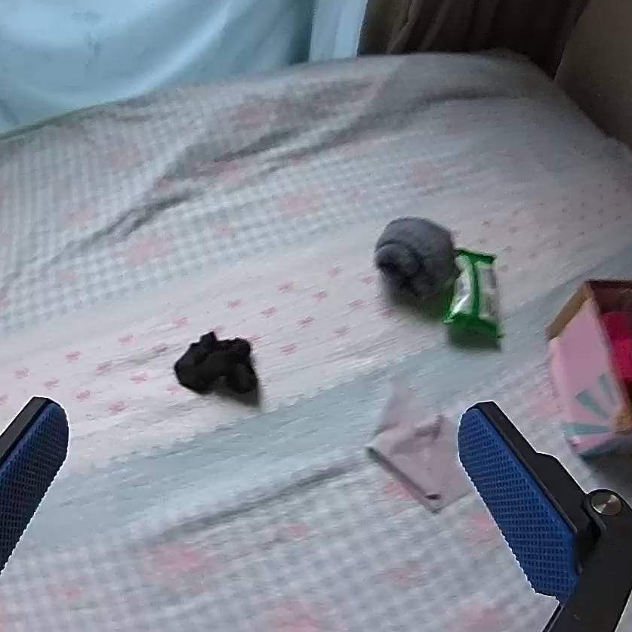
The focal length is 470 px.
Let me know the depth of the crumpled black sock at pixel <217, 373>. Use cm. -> 43.2
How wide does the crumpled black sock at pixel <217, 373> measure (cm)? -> 7.8
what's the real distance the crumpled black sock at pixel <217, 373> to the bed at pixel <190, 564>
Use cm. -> 18.1
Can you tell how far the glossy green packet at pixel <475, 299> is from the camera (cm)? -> 48.3
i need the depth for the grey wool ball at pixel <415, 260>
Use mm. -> 477
